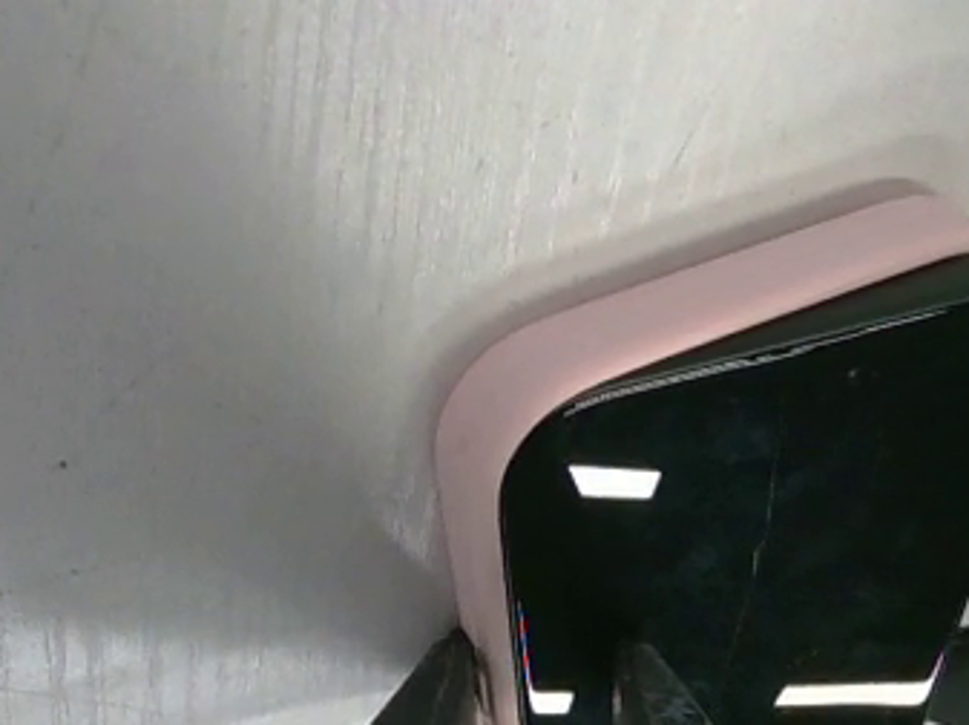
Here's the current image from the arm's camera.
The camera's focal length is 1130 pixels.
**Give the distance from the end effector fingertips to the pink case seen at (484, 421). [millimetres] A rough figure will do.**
44

